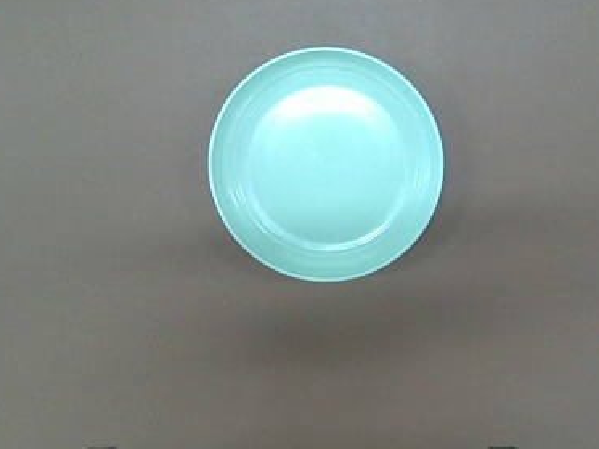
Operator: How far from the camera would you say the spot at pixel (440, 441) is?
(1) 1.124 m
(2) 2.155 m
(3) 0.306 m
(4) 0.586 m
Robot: 4
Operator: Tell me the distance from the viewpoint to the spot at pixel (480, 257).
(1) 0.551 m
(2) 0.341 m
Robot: 1
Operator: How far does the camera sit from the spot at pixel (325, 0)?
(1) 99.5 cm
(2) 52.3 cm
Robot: 2
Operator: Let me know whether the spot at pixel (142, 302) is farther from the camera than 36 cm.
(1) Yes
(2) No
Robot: 1
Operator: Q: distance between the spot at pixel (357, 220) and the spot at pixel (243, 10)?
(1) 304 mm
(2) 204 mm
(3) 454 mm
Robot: 2
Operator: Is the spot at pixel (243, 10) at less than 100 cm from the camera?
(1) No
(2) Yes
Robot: 2
